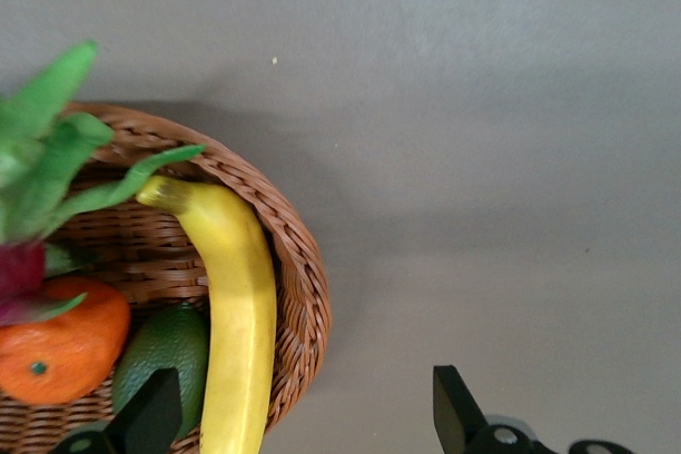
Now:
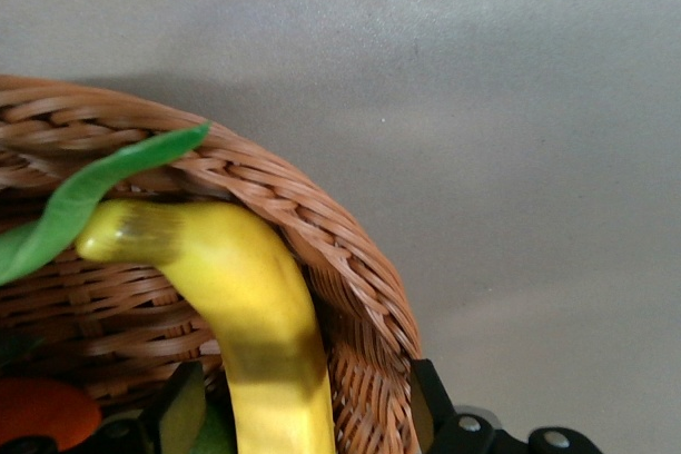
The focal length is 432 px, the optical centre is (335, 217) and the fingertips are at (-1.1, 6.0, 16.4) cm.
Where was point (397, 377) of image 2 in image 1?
[312, 307]
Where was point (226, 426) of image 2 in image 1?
[205, 328]
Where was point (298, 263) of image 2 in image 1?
[264, 229]
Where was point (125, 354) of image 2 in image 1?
[150, 276]
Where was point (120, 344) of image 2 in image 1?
[148, 268]
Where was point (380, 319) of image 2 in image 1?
[301, 267]
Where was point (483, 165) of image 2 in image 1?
[407, 183]
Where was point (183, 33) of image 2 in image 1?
[211, 80]
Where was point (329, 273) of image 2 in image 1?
[276, 236]
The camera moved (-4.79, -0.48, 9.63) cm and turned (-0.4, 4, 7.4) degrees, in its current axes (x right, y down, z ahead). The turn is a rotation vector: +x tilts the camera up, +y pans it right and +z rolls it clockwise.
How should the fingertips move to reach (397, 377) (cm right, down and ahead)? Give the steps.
Match in image 1: (312, 307)
Lens distortion: small
Corrected for the turn = (312, 307) rotated by (0.4, -4, -7.4) degrees = (293, 308)
Shift in x = 293 - 397 = -104 px
Pixels from centre = 293 - 335 = -42 px
Depth = (focal length * move right - pixels from centre * move ahead) / shift = (432 * (-4.79) - (-42) * 9.63) / (-104) = (-2069.28 - (-404.46)) / (-104) = -1664.82 / (-104) = 16.0 cm
Right of the camera = (x - centre x) * depth / focal length = (397 - 335) * 16.0 / 432 = 2.3 cm
Down from the camera = (y - centre y) * depth / focal length = (377 - 217) * 16.0 / 432 = 5.9 cm
From the fingertips = (right, down, depth) - fingertips = (2.3, 5.9, 16.0) - (-1.1, 6.0, 16.4) = (3.4, -0.1, -0.4) cm
Would the fingertips close on that exact spot? maybe
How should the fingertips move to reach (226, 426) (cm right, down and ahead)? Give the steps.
Match in image 1: (205, 328)
Lens distortion: small
Corrected for the turn = (205, 328) rotated by (0.4, -4, -7.4) degrees = (187, 345)
Shift in y = 345 - 426 = -81 px
Pixels from centre = 345 - 217 = 128 px
Depth = (focal length * move down - pixels from centre * move ahead) / shift = (432 * (-0.48) - 128 * 9.63) / (-81) = (-207.36 - 1232.64) / (-81) = -1440 / (-81) = 17.8 cm
Right of the camera = (x - centre x) * depth / focal length = (226 - 335) * 17.8 / 432 = -4.5 cm
Down from the camera = (y - centre y) * depth / focal length = (426 - 217) * 17.8 / 432 = 8.6 cm
From the fingertips = (right, down, depth) - fingertips = (-4.5, 8.6, 17.8) - (-1.1, 6.0, 16.4) = (-3.4, 2.6, 1.4) cm
Would the fingertips close on that exact spot? no
